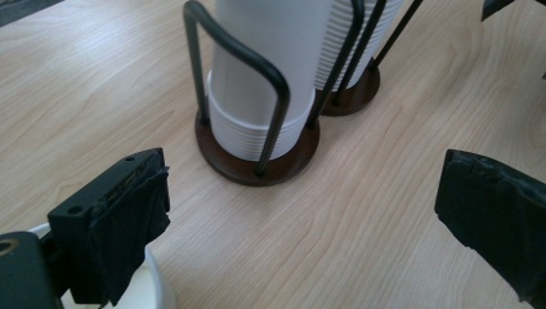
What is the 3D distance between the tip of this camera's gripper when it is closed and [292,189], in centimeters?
11.8

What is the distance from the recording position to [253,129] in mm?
181

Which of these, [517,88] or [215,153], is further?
[517,88]

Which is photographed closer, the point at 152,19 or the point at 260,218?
the point at 260,218

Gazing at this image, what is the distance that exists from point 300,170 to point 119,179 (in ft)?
0.557

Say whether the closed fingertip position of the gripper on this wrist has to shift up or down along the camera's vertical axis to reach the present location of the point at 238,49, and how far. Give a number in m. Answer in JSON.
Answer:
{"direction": "up", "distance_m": 0.050}

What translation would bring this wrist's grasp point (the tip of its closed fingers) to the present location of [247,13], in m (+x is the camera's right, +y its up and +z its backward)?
(-0.021, 0.071, -0.011)

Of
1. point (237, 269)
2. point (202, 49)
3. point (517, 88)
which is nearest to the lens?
point (237, 269)

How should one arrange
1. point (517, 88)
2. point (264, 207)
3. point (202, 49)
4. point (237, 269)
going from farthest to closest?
point (517, 88) > point (202, 49) > point (264, 207) > point (237, 269)

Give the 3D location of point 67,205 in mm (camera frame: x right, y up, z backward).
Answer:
(-44, -11, -60)

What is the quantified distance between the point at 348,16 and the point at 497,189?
6.62 inches

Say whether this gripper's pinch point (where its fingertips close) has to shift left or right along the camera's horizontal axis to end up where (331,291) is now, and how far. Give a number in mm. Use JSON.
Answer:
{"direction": "right", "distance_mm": 32}

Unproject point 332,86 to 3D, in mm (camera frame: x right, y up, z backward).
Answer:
(43, 49, -200)

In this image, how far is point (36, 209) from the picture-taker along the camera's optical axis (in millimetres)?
198

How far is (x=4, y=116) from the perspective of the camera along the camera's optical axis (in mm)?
228

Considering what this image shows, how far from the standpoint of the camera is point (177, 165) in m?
0.227

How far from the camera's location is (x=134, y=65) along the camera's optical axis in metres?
0.268

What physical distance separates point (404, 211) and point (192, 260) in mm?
173

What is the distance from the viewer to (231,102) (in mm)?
172

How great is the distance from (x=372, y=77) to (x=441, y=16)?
0.181m

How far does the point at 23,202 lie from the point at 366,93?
0.971ft

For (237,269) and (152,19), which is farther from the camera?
(152,19)

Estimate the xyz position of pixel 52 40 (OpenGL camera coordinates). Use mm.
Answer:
(-215, 111, -270)

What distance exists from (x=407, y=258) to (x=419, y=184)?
0.219ft

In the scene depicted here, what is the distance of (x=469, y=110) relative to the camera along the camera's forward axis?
0.295 m

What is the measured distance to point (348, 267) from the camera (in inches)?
8.12

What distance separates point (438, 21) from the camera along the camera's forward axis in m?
0.362
